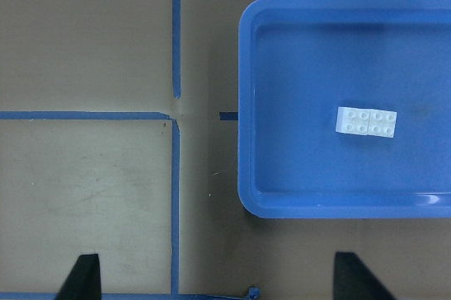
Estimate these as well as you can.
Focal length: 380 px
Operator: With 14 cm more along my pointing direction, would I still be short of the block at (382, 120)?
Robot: Yes
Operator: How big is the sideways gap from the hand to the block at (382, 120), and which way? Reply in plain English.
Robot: About 22.4 cm to the right.
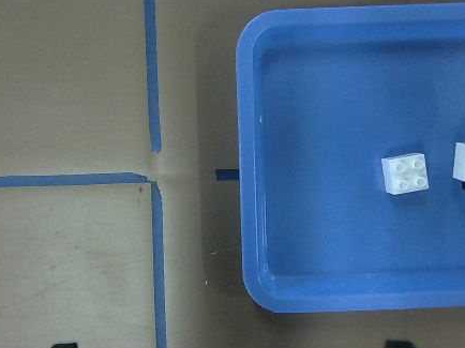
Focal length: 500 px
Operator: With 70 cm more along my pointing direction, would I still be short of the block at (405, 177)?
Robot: No
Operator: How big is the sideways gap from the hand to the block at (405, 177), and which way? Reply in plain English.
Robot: About 17.6 cm to the right.
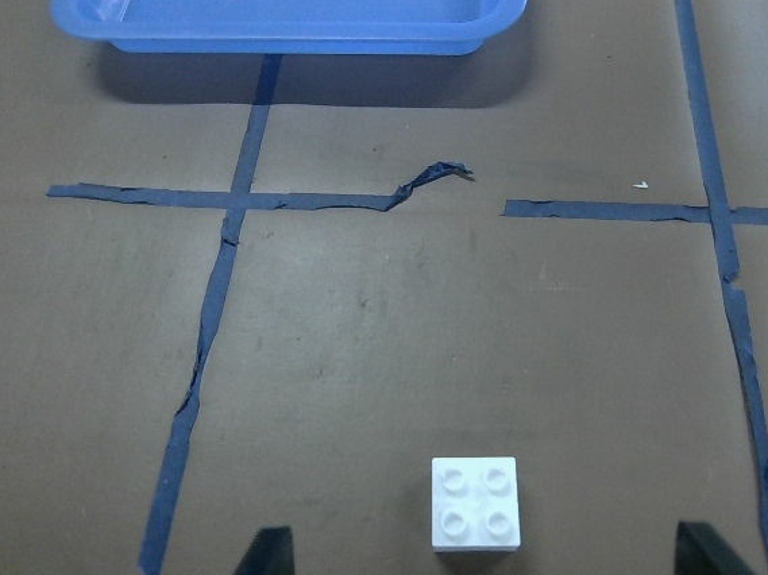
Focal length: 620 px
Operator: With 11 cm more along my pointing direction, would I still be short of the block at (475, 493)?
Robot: No
